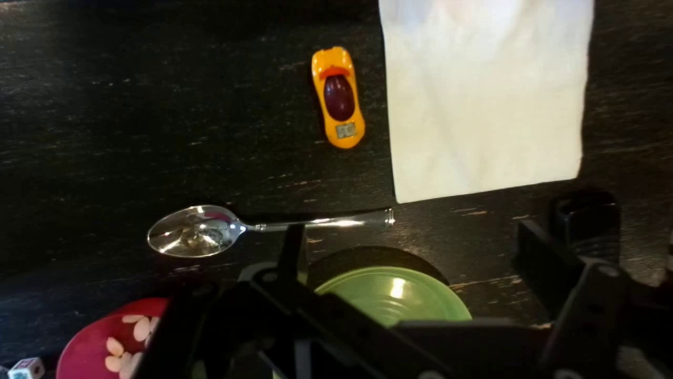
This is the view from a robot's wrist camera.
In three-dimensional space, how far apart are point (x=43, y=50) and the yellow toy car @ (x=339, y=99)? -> 0.214 meters.
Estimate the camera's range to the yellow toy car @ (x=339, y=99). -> 0.284 meters.
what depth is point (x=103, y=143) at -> 0.296 meters.
